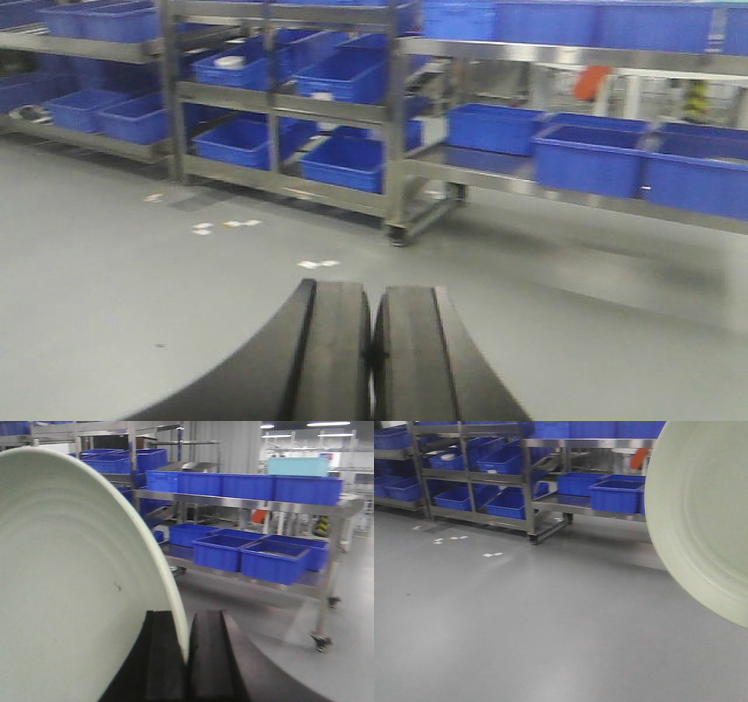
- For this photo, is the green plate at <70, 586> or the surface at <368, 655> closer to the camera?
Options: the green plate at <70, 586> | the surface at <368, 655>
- the green plate at <70, 586>
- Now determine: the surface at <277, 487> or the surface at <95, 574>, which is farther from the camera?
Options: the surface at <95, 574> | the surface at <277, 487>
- the surface at <277, 487>
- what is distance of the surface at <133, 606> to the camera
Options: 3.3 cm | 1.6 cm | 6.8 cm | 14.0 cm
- 14.0 cm
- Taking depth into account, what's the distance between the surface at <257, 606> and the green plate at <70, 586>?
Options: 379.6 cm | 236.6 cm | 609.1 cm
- 236.6 cm
